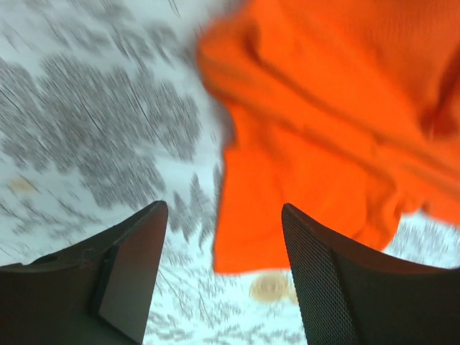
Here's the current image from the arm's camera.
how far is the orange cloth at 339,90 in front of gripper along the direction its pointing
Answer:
approx. 7.3 cm
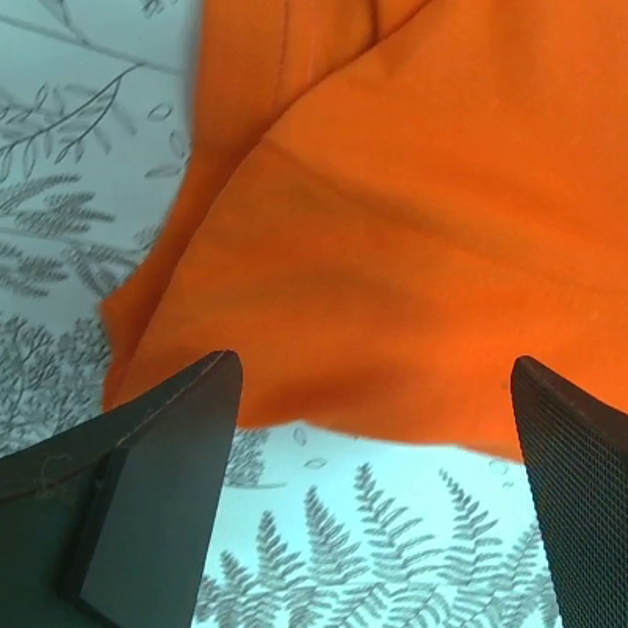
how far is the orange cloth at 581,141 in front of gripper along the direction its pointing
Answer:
approx. 6.9 cm
